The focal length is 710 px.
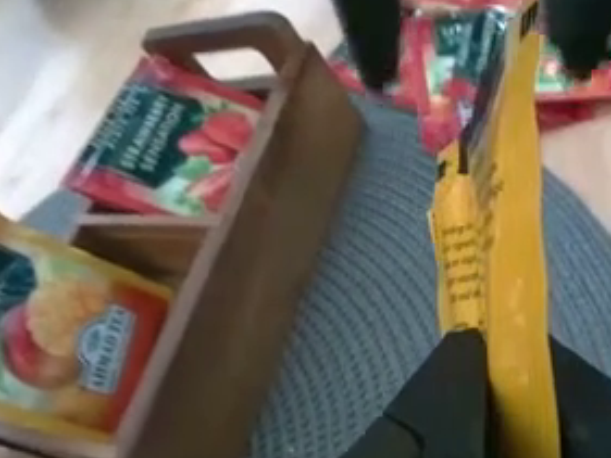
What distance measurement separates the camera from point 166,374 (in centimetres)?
21.1

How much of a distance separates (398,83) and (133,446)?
17.9cm

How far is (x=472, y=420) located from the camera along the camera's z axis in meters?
0.072

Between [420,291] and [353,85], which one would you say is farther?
[353,85]

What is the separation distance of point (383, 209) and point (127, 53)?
9.54 inches

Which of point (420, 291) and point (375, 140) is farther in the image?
point (375, 140)

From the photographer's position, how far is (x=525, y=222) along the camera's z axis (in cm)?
8.4

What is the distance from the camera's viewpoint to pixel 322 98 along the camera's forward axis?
10.74 inches

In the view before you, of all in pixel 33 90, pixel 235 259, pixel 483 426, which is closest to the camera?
pixel 483 426

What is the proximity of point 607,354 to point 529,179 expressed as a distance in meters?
0.129

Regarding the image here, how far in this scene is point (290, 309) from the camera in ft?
0.842

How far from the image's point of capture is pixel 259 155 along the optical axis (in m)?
0.245

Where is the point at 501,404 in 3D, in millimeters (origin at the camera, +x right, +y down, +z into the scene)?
(23, 21, 81)

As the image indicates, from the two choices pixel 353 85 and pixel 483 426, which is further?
pixel 353 85

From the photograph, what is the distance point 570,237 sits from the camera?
0.717 ft

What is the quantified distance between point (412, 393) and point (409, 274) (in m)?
0.166

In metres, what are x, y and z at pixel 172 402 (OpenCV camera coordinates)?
(-0.037, 0.050, 0.213)

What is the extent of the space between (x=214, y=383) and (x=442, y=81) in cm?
14.6

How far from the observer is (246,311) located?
0.238 metres

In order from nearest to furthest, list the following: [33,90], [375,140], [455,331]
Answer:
[455,331] → [375,140] → [33,90]

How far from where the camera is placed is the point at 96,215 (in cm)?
26.8

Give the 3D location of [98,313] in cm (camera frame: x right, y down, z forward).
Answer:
(-7.0, 2.9, 25.8)

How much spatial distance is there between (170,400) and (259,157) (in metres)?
0.084
